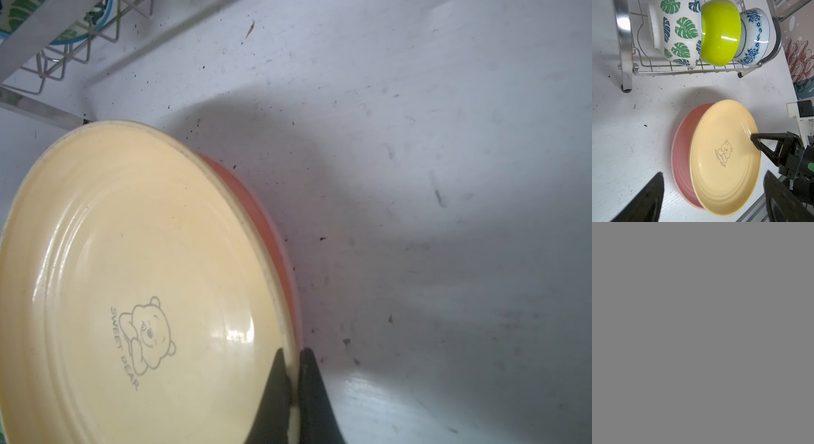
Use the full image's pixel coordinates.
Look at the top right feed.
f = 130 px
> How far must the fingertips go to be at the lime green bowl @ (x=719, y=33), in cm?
19.6 cm.
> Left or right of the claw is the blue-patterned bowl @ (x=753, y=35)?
Right.
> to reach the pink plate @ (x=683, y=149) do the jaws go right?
Nope.
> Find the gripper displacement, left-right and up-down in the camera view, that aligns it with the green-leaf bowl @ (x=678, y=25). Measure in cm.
Left: 4.1 cm, then up: 9.3 cm.
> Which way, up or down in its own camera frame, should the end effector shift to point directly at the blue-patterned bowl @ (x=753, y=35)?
Up.
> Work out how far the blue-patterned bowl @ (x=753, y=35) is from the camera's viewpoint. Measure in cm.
26.3 cm.
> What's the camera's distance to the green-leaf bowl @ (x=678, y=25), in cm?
16.6 cm.
